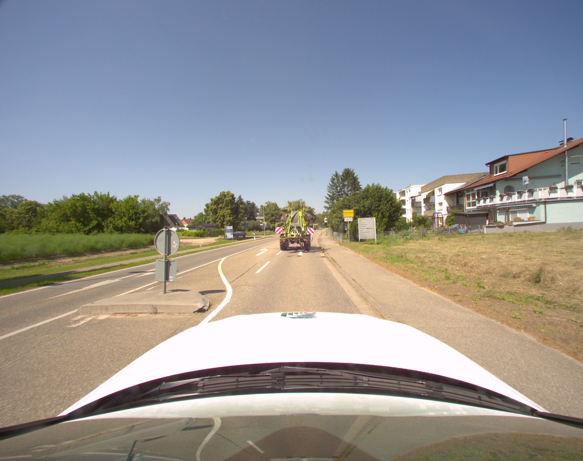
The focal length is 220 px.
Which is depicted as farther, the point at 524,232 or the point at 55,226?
the point at 55,226

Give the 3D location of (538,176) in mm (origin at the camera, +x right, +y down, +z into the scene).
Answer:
(26288, -5637, 23637)

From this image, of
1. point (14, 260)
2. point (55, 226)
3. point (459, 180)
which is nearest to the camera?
point (14, 260)

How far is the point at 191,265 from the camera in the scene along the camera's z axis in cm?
980

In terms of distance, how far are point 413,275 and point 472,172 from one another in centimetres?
4187

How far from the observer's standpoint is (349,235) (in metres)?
21.9

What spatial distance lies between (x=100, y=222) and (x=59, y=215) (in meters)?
9.01

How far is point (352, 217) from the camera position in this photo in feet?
71.6

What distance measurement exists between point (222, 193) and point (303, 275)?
39.6 meters

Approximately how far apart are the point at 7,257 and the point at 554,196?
42035 mm

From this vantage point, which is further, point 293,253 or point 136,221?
point 136,221

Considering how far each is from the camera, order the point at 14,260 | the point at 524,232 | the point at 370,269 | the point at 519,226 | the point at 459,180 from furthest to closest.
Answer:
1. the point at 459,180
2. the point at 519,226
3. the point at 524,232
4. the point at 14,260
5. the point at 370,269

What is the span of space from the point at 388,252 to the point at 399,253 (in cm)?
72

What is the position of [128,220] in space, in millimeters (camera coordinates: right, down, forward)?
(-43992, -2159, 57362)

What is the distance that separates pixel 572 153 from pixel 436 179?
1913cm

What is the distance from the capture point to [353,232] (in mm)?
21698

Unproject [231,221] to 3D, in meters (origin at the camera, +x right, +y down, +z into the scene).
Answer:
(-11.93, -1.46, 40.81)

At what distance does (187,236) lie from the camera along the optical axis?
50184 millimetres

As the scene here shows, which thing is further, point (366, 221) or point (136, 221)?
point (136, 221)

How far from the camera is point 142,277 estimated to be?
24.4 feet

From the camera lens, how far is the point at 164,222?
208ft

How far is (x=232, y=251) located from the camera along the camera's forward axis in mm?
16052

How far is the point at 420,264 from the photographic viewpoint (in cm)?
813
